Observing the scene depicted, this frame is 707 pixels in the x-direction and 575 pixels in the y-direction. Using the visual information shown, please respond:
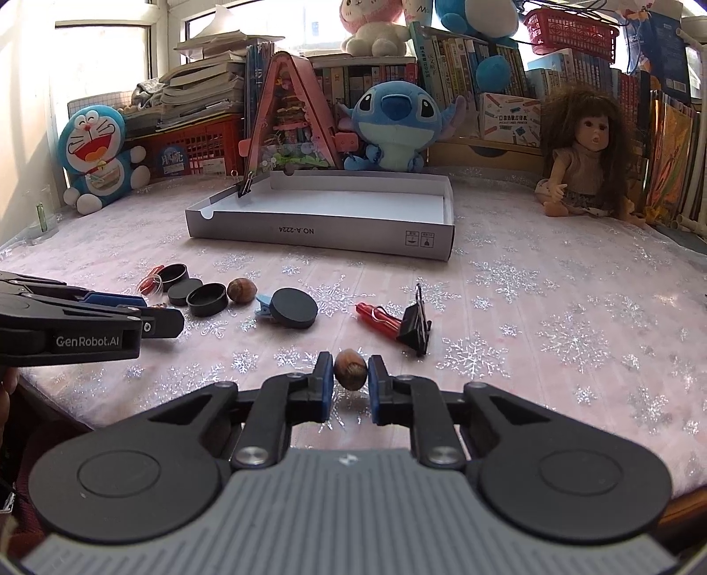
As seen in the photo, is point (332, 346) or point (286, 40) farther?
point (286, 40)

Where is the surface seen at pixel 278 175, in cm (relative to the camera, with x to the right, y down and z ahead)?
(-12.3, -18.3, 53.7)

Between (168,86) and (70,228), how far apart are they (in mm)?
394

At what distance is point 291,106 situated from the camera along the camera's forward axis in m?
0.503

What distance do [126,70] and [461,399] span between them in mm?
1091

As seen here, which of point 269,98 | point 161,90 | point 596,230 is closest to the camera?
point 596,230

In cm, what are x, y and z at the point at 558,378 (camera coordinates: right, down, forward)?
(13.1, 6.0, 17.0)

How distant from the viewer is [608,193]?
0.419 metres

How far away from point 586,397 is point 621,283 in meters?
0.189

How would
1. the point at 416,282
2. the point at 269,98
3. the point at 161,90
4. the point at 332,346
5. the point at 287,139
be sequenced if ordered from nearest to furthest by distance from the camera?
the point at 332,346 → the point at 416,282 → the point at 269,98 → the point at 287,139 → the point at 161,90

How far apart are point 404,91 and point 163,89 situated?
0.573 m

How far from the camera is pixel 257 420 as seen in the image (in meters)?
0.069

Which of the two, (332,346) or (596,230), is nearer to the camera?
(332,346)

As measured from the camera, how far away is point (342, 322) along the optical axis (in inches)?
8.96

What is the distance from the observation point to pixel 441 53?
0.535 meters

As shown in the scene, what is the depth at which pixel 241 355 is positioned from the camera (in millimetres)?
197

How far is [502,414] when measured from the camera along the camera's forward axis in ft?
0.242

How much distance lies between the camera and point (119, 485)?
39 mm

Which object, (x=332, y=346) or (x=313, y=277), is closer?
(x=332, y=346)

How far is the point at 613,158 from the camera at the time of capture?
1.264ft

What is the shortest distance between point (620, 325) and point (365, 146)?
47.1 cm

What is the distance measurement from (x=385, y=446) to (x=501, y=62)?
0.652 m

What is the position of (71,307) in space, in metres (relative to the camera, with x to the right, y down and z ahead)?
(-0.130, 0.012, 0.112)
